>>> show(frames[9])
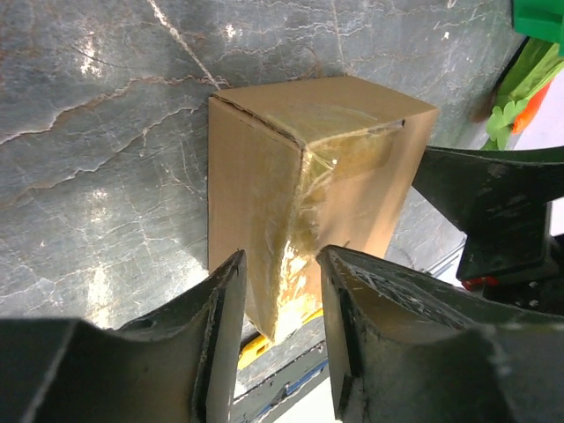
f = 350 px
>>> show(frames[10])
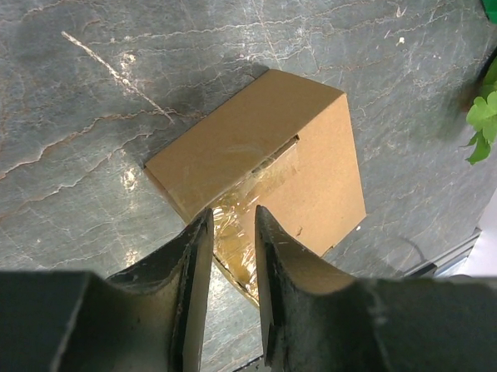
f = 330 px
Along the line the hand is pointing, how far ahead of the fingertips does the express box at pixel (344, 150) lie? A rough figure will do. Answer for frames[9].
0.02m.

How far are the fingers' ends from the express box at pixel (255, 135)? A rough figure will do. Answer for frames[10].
0.04m.

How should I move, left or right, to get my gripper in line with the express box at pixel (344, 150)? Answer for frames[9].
Right.

